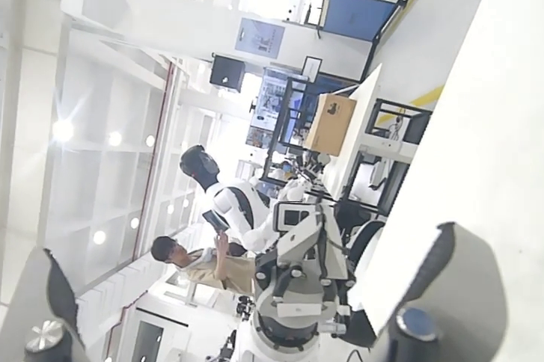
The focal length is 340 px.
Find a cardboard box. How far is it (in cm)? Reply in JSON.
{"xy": [335, 109], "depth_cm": 170.3}
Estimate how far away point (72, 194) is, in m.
4.679
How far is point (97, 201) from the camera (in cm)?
513.2
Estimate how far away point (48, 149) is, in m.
3.673
